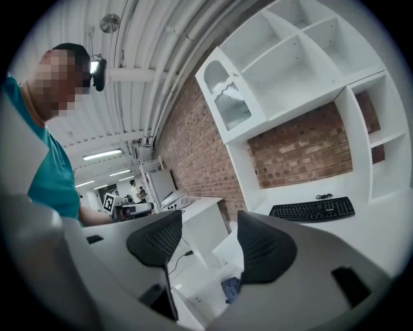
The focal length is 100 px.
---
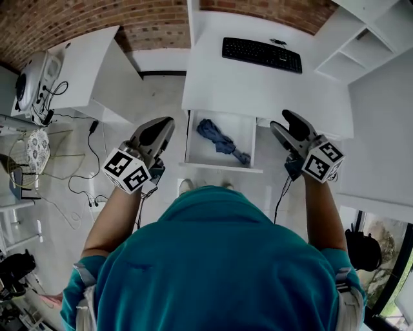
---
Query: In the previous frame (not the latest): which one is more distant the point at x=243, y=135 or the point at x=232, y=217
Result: the point at x=232, y=217
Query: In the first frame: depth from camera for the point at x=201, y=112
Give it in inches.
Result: 46 in
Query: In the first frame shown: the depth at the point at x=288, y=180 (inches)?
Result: 25 in
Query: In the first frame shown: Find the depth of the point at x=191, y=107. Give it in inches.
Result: 51 in
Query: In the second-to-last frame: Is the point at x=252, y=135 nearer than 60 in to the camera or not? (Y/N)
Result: Y
